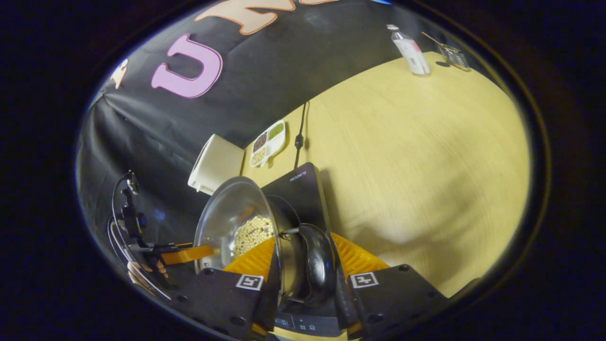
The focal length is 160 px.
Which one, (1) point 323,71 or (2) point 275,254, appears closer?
(2) point 275,254

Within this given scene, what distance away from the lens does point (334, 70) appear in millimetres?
368

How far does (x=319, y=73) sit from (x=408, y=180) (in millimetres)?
431

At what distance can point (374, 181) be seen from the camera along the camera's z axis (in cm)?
22.3

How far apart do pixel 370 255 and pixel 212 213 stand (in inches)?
11.87

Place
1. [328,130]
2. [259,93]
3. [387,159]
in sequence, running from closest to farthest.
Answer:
1. [387,159]
2. [328,130]
3. [259,93]

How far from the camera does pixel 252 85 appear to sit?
0.391 metres

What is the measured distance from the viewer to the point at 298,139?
36.2cm

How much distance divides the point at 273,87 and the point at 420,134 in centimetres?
44.1

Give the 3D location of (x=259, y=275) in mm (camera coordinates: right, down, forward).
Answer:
(-28, 74, 74)

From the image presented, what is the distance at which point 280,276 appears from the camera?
0.079 metres

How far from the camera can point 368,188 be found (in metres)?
0.226

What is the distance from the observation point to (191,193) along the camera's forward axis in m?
0.704

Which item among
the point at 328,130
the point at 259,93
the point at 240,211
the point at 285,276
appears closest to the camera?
the point at 285,276

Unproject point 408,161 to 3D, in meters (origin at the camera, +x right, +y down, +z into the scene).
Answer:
(0.165, -0.023, 0.195)

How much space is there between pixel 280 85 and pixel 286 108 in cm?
10.9

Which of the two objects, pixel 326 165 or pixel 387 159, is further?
pixel 326 165

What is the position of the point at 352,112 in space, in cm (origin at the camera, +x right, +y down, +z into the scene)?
(12.0, -16.8, 32.4)

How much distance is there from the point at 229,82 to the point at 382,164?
1.683ft

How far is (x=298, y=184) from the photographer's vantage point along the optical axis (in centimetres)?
24.9

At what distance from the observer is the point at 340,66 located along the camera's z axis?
34.9 centimetres

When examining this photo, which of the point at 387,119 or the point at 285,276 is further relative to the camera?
the point at 387,119

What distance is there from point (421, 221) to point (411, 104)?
0.259 meters
